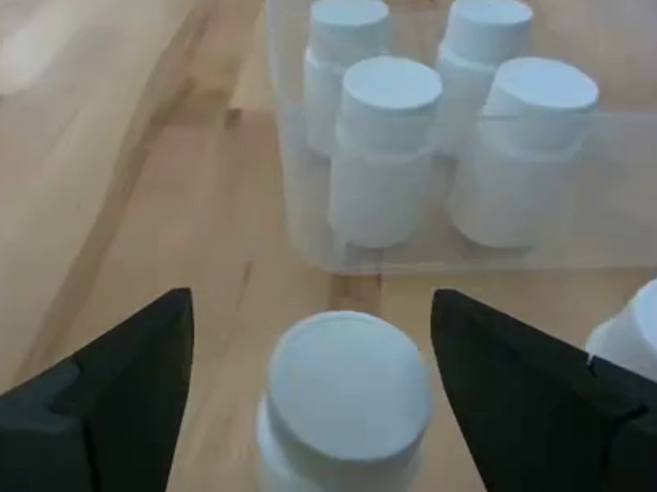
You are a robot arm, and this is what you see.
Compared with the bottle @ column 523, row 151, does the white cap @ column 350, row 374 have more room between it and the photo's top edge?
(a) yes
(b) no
(a) yes
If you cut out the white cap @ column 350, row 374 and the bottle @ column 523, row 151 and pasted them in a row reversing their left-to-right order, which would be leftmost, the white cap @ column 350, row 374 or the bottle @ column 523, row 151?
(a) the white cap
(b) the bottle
(b) the bottle
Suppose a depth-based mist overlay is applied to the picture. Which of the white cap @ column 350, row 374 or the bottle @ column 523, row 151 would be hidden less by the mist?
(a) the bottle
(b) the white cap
(b) the white cap
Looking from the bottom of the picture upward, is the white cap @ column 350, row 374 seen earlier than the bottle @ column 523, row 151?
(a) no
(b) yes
(b) yes
